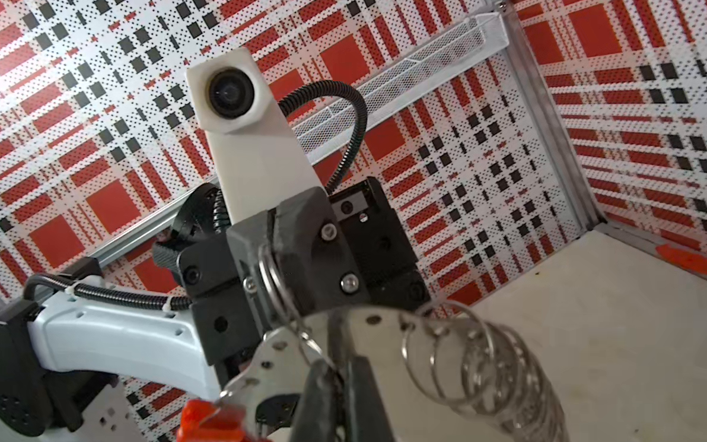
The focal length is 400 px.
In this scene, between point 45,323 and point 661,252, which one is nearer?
point 45,323

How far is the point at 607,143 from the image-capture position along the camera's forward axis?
26.71 inches

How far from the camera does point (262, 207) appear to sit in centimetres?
20.2

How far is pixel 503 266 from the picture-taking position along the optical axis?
33.33 inches

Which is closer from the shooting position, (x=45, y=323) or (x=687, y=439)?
(x=45, y=323)

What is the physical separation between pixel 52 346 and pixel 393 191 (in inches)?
22.24

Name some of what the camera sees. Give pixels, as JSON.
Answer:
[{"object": "keyring", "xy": [490, 388]}]

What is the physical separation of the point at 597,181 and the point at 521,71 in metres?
0.241

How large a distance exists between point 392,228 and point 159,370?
22.9 cm

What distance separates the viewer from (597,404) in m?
0.523

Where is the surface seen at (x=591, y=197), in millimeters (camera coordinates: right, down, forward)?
(466, -49, 805)

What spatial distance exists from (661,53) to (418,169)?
1.288 ft

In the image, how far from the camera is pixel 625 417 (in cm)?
49.5

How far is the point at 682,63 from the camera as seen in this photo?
475 mm

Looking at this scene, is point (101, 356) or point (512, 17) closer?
point (101, 356)

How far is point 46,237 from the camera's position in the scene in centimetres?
70.2

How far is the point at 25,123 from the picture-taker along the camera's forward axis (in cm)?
64.4

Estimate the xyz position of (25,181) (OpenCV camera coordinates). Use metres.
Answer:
(-0.571, -0.065, 0.670)
